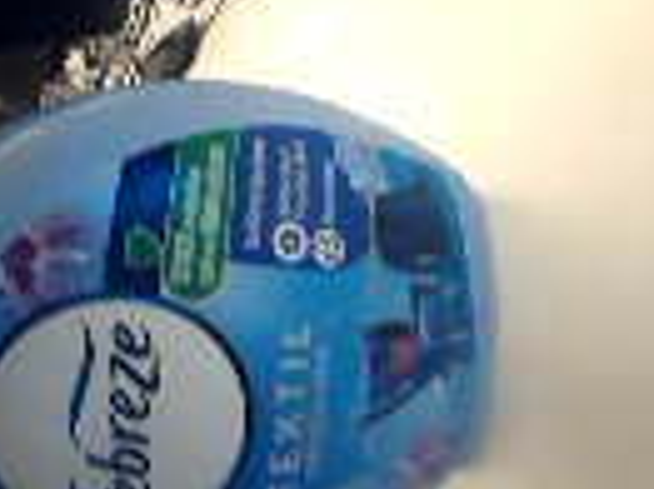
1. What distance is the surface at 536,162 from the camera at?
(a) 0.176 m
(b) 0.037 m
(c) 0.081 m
(c) 0.081 m
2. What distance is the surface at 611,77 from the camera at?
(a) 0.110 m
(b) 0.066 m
(b) 0.066 m
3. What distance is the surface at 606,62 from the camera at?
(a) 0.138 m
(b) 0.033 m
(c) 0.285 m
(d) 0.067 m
(d) 0.067 m
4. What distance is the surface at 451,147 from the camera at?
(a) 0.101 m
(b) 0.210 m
(a) 0.101 m
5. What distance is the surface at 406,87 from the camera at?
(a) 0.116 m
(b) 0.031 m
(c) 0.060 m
(a) 0.116 m
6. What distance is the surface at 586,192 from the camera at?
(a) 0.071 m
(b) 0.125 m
(a) 0.071 m
